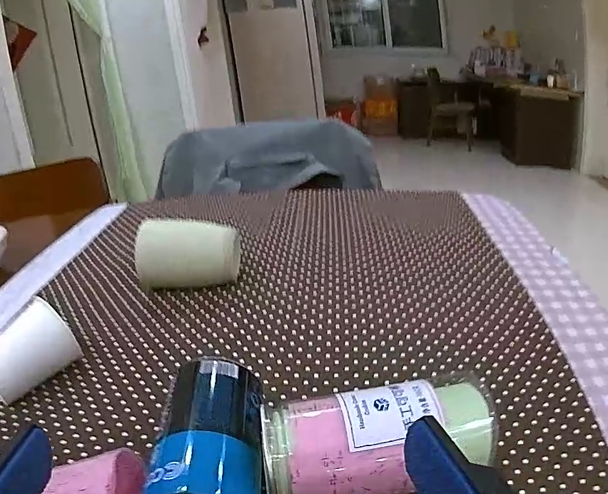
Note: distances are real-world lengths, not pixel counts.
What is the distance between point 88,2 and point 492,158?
3.435 meters

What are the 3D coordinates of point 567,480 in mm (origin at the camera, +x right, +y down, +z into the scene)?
(185, 144, 226)

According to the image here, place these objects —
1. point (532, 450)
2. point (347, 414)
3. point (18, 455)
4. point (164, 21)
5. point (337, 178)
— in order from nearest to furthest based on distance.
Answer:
point (18, 455) < point (347, 414) < point (532, 450) < point (337, 178) < point (164, 21)

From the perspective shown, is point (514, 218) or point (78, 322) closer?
point (78, 322)

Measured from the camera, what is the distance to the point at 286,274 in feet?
1.631

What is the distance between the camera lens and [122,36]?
2054 millimetres

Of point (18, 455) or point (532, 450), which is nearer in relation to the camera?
point (18, 455)

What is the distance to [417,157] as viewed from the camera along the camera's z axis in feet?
12.461

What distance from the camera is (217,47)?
303.2cm

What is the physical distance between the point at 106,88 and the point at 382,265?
2.135m

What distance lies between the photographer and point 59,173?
0.934 m

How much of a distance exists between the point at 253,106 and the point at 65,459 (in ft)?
12.499

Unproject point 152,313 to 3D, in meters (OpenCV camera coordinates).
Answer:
(-0.159, 0.068, 0.440)

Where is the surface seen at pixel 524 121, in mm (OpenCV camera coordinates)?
(1959, -1134, 3429)

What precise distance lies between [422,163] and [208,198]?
3.167m

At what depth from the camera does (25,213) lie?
0.932 meters

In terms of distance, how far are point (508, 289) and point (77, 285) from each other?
0.512 m

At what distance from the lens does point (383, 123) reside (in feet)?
15.424

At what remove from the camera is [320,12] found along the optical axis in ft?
14.696

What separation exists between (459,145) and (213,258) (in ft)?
14.099

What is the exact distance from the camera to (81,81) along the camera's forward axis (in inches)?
81.44

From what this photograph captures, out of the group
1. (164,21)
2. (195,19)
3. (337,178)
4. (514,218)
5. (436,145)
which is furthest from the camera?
(436,145)

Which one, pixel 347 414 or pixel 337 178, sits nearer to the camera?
pixel 347 414
